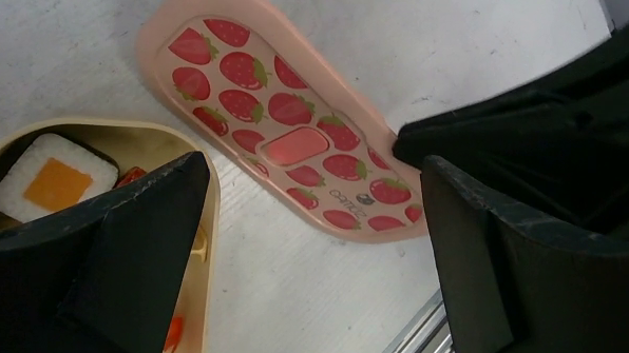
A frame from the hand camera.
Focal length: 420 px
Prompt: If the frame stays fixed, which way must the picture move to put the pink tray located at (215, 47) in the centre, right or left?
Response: right

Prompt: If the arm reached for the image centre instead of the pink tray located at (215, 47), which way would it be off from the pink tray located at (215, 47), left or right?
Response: right

